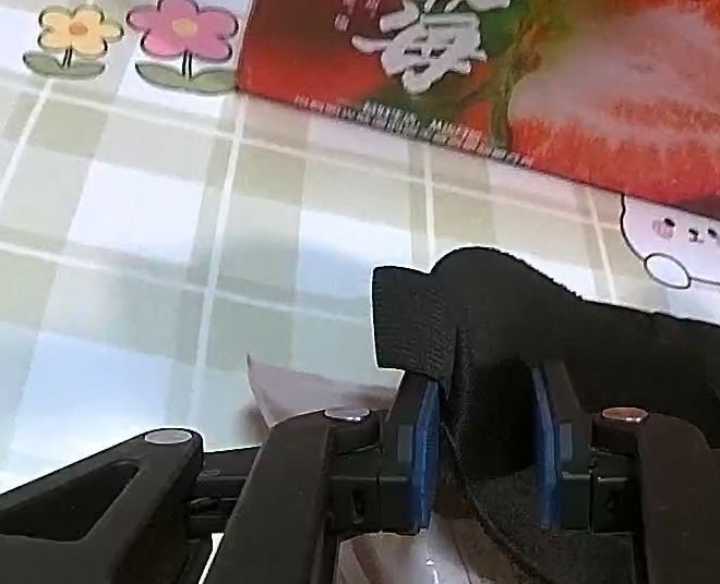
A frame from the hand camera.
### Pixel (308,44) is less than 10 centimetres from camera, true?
no

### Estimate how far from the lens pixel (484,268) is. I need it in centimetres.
17.8 centimetres.

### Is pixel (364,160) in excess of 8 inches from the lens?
yes

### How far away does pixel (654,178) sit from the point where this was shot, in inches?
The camera is 11.4 inches from pixel (654,178).

